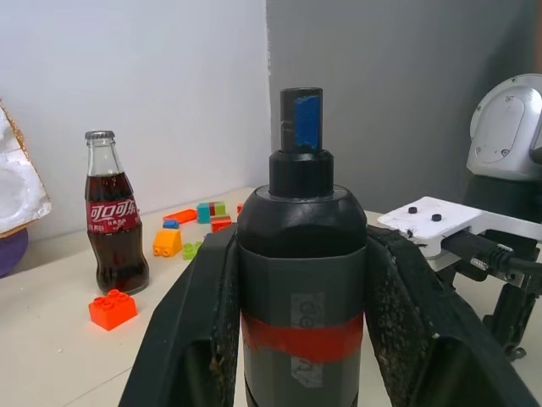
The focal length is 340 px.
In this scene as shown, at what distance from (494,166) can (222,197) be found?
0.640 meters

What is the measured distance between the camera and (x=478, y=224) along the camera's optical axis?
7.50 inches

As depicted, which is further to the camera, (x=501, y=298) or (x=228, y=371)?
(x=501, y=298)

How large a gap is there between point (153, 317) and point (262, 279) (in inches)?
1.03

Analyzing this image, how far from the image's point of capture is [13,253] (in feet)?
1.470

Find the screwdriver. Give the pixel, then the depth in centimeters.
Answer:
(301, 255), 7.7 centimeters

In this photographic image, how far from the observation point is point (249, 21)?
0.821 metres

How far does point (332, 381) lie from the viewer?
0.277 ft

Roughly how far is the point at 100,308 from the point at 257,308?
311 millimetres

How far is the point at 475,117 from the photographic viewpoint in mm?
256

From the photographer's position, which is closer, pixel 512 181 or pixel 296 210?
pixel 296 210

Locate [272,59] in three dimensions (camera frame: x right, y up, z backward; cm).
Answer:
(0.5, 38.3, -87.9)

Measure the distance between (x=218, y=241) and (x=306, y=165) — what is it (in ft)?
0.096

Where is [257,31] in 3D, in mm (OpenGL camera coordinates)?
(-32, 442, -848)

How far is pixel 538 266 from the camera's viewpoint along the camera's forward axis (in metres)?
0.148

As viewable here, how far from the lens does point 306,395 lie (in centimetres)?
8.4

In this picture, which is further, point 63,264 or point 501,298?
point 63,264

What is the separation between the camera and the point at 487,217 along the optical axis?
192 millimetres
